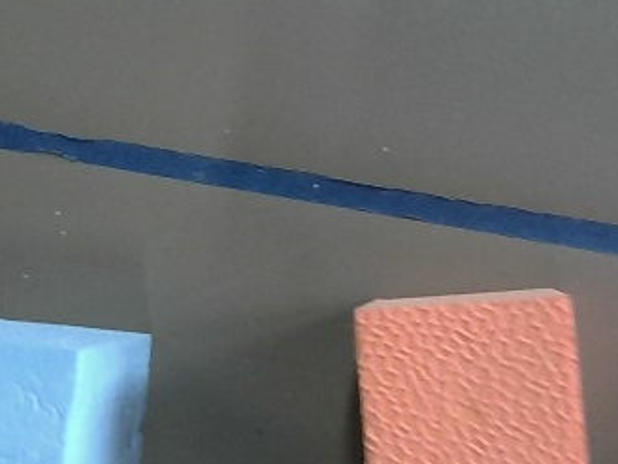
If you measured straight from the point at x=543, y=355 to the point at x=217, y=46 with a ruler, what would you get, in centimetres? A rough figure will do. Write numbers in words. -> Sixteen centimetres.
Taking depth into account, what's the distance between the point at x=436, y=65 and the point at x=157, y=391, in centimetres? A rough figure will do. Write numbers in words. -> Fifteen centimetres.
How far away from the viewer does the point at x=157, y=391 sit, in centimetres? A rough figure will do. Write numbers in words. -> Thirty-one centimetres.
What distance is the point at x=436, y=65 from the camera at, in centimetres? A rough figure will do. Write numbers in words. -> Thirty centimetres.
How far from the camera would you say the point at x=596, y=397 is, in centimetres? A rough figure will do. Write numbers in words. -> Twenty-nine centimetres.
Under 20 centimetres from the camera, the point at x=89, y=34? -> No.
